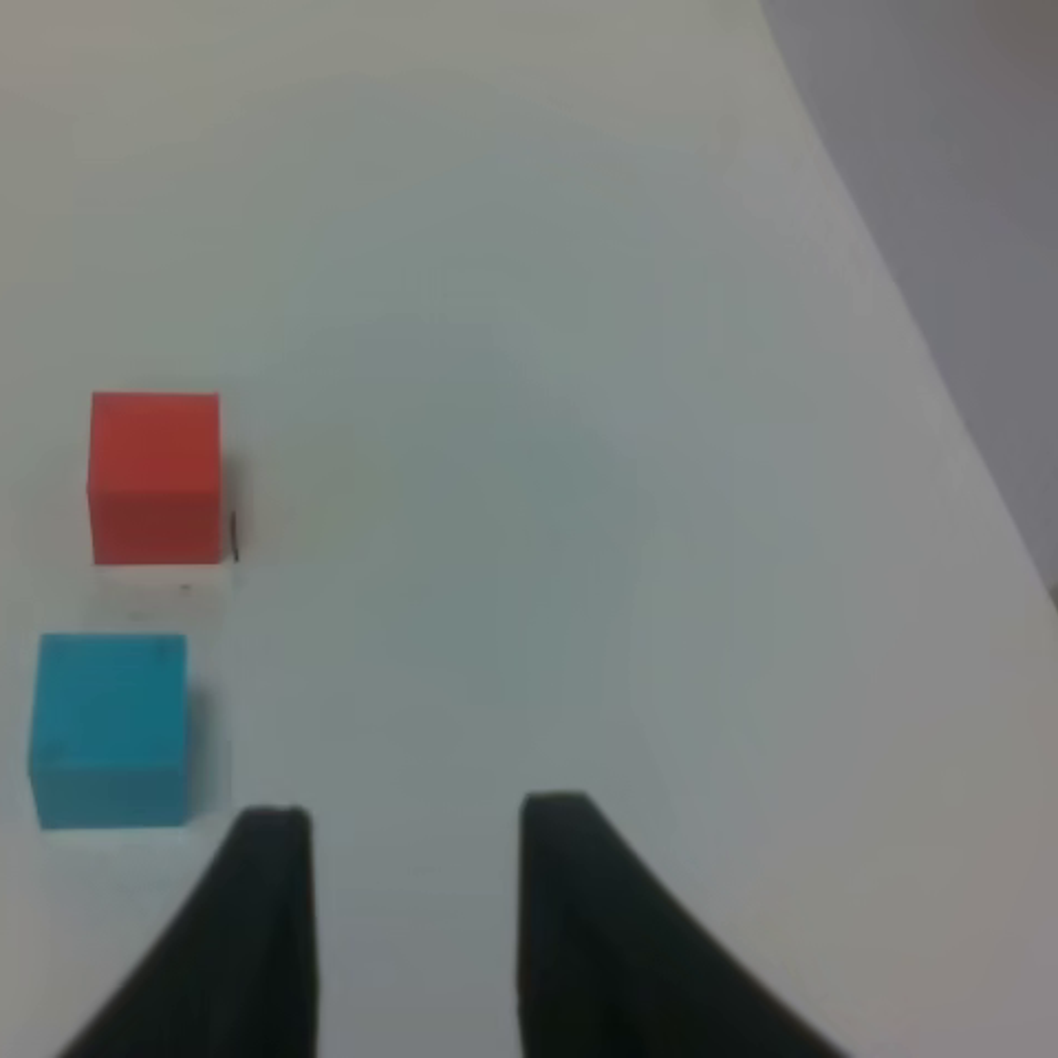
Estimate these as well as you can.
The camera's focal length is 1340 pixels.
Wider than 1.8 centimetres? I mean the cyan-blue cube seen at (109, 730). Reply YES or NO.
YES

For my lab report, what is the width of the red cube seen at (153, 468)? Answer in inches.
Maybe 1.6 inches.

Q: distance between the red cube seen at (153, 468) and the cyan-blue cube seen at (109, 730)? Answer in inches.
It comes to 3.5 inches.

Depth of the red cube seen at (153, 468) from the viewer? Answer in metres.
Around 0.410 metres.

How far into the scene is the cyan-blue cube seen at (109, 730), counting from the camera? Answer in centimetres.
35.7 centimetres, roughly.

